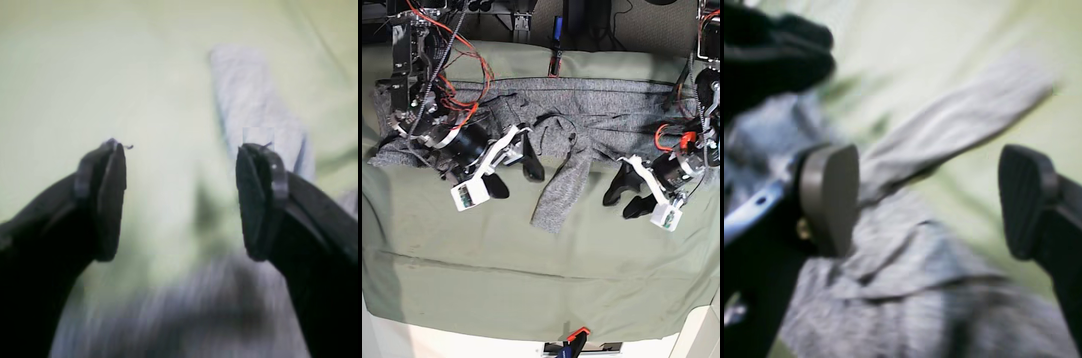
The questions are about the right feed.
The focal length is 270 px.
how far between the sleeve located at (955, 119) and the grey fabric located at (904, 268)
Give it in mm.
138
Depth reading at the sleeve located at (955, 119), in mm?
247
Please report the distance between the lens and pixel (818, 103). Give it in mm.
334
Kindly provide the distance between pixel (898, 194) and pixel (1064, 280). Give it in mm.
169
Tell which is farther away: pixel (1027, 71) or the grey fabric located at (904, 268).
pixel (1027, 71)
